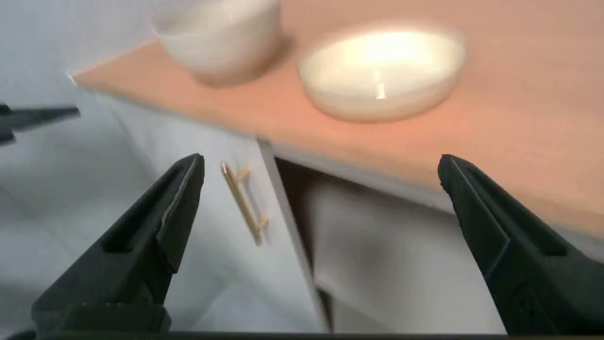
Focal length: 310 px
Would you say the spot at pixel [251, 269] lies more than 200 centimetres from where the camera is? True or false?

False

Would you say the spot at pixel [410, 113] lies more than 11 centimetres from where the camera is? True or false?

True

Would you say the spot at pixel [392, 88] lies more than 10 centimetres from where the camera is? True or false?

True

Would you say the spot at pixel [391, 90] lies more than 40 centimetres from where the camera is? True or false?

False

Would you say the spot at pixel [275, 13] lies more than 60 centimetres from where the camera is? True or false?

False

Would you say the spot at pixel [327, 118] lies more than 41 centimetres from where the camera is? True or false?

False

From where this photo was taken, how far away is the spot at pixel [138, 111], in cm?

About 46.2 centimetres

I'd like to know the distance between the spot at pixel [327, 118] and the spot at pixel [410, 113]. In cm, please.

About 6.4 centimetres

